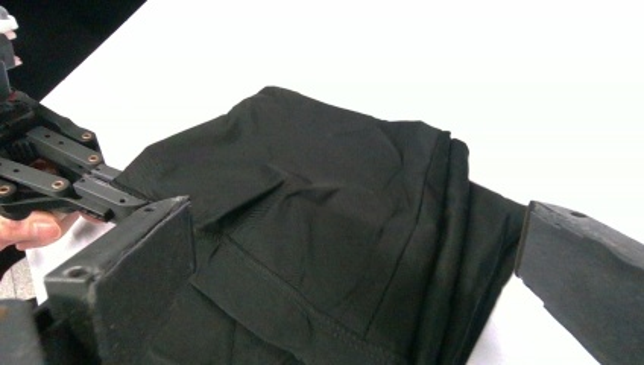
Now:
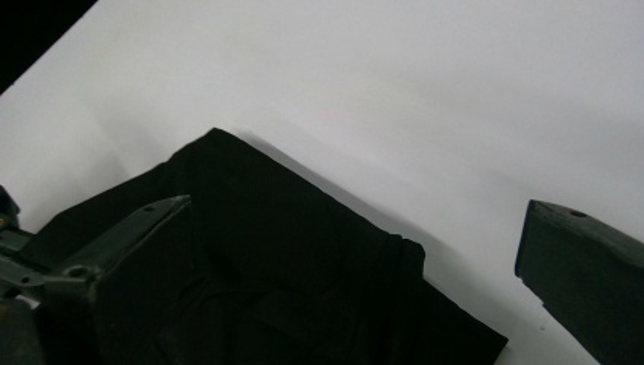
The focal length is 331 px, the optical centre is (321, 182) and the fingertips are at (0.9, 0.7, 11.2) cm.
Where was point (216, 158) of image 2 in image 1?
[273, 108]
